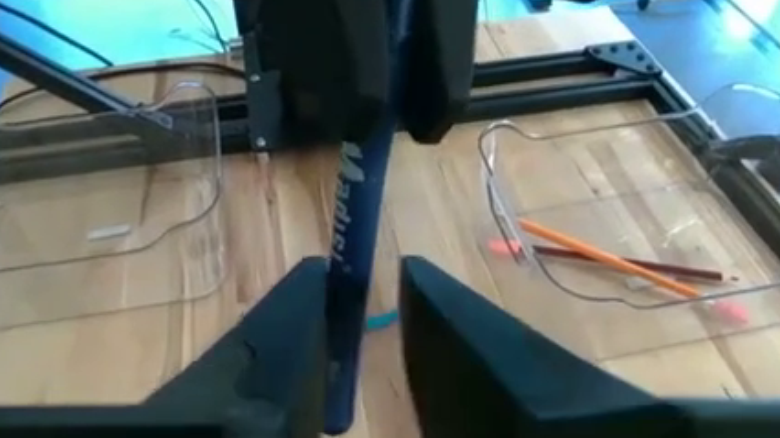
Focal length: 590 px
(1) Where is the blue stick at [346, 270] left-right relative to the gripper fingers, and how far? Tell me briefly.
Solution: Close to 0.5 cm to the left.
